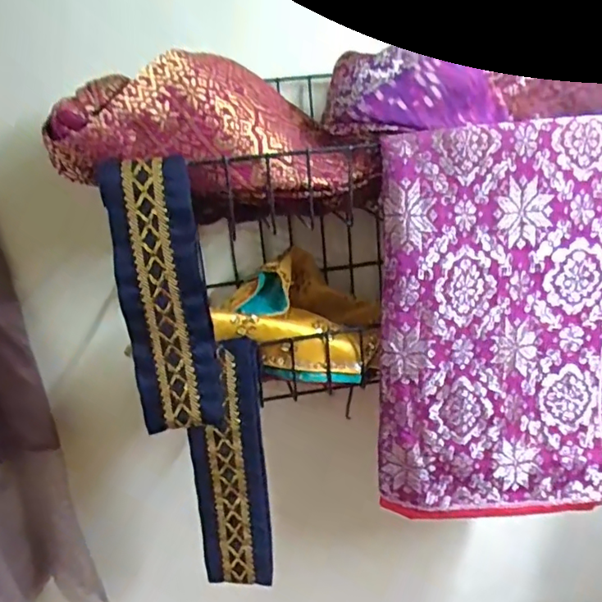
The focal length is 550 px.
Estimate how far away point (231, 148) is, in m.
0.33
